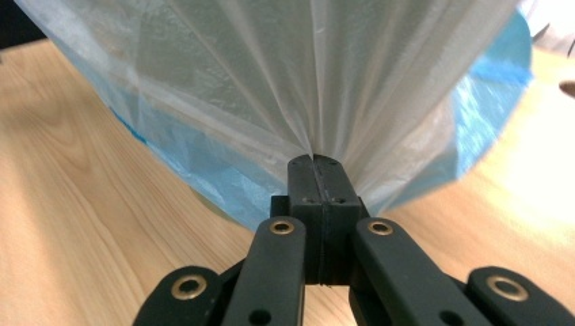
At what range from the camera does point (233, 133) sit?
13.0 cm

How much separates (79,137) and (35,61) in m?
0.194

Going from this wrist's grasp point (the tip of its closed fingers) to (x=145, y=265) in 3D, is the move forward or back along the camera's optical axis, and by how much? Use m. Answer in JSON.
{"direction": "forward", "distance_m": 0.064}

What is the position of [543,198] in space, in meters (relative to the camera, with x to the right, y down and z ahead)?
(0.184, 0.026, 0.210)

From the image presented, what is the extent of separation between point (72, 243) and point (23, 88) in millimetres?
238

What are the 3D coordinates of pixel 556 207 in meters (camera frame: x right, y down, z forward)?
(0.189, 0.031, 0.205)

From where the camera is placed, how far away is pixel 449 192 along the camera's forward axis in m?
0.215

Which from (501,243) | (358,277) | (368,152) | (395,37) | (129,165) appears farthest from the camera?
(129,165)

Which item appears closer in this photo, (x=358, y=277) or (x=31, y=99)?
(x=358, y=277)

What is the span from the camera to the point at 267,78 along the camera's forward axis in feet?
0.349

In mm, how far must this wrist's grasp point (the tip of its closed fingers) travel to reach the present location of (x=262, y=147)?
29

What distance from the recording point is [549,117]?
279mm

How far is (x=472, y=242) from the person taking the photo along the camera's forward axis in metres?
0.187

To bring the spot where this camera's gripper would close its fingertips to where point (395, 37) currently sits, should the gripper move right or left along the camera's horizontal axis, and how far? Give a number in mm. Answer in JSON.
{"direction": "right", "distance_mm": 26}

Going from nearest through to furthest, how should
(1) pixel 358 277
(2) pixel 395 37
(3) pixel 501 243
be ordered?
(1) pixel 358 277 → (2) pixel 395 37 → (3) pixel 501 243

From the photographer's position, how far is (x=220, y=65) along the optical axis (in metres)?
0.111

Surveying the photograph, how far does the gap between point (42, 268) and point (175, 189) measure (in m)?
0.088

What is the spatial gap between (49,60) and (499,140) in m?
0.506

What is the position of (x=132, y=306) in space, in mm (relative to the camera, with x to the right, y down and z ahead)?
(-84, 78, 160)

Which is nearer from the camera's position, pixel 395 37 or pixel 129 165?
pixel 395 37

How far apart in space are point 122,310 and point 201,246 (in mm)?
52

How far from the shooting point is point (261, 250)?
0.062 meters

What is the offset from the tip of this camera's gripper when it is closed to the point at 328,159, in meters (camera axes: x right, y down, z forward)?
(0.007, -0.008, 0.002)

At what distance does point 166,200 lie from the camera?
0.211 m

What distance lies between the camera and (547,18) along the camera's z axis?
172.0 cm

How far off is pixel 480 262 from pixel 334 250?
148mm
